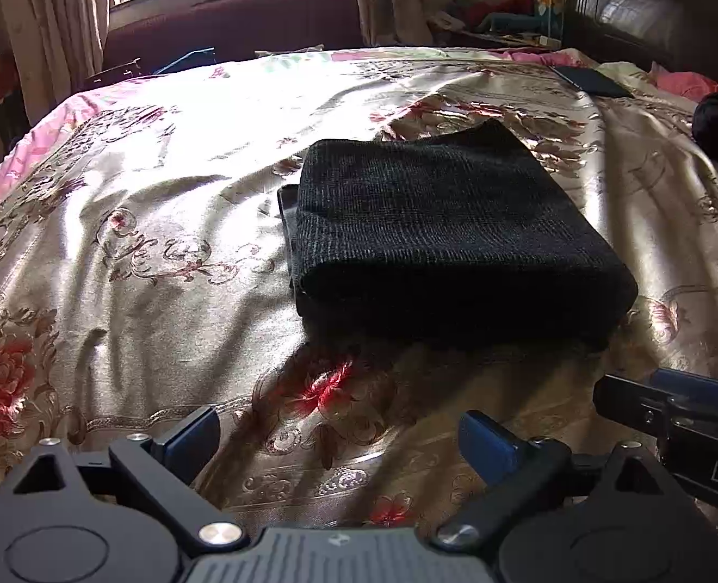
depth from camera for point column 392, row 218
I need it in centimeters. 26.5 centimeters
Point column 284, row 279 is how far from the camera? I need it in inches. 10.9 inches
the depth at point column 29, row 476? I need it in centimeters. 6.1 centimeters
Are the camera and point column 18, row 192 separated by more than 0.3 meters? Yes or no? Yes
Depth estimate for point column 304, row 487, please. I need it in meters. 0.178 meters
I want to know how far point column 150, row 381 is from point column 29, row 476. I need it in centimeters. 16.2 centimeters
